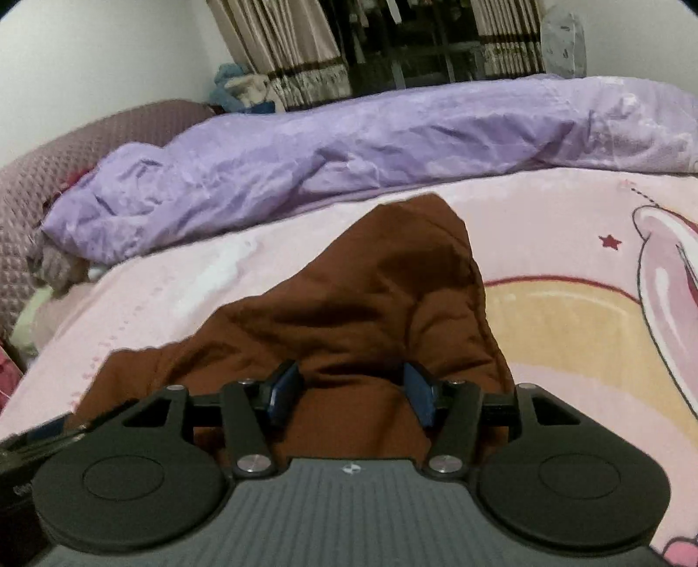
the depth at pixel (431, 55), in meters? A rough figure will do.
2.22 meters

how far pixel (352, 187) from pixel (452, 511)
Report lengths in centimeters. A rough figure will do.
47 centimeters

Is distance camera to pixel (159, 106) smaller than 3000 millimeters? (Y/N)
Y

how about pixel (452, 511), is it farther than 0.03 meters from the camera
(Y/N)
Y

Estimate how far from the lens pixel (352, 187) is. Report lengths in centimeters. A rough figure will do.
47 centimeters

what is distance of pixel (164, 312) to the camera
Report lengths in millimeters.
355 millimeters

